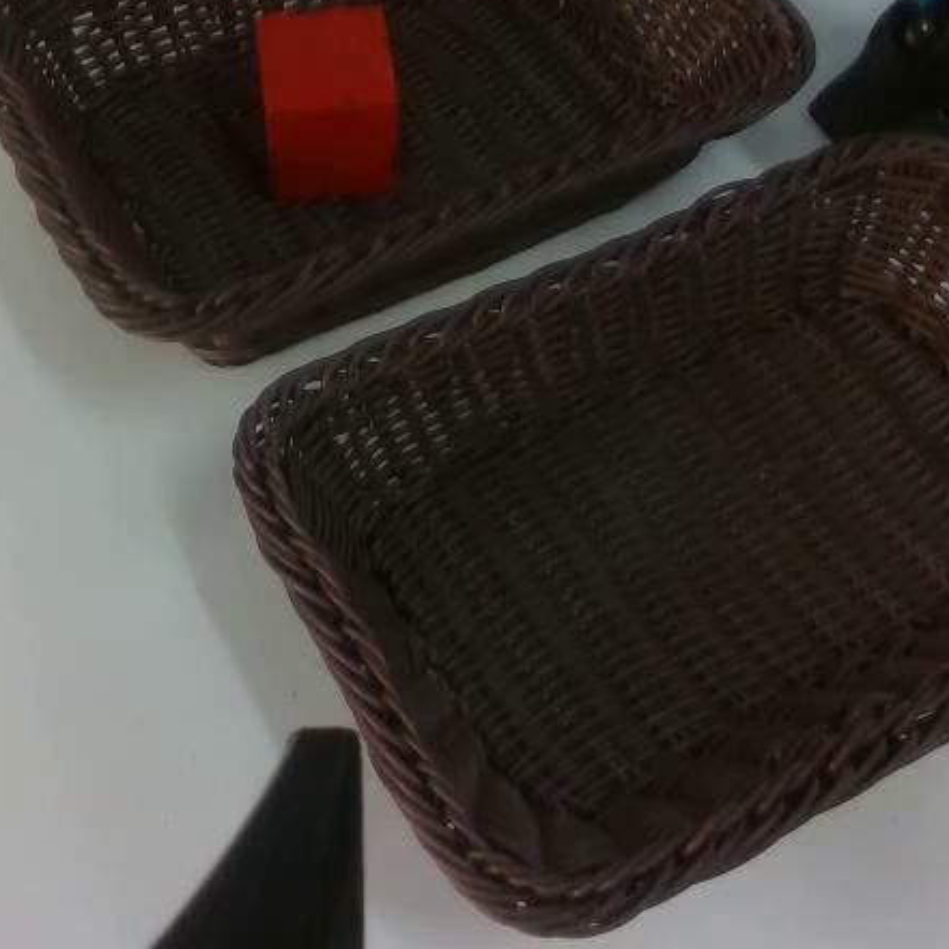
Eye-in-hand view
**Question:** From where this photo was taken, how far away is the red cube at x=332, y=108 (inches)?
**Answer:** Seen from the camera, the red cube at x=332, y=108 lies at a depth of 19.0 in.

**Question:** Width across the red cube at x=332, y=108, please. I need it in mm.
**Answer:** The real-world width of the red cube at x=332, y=108 is close to 48 mm.

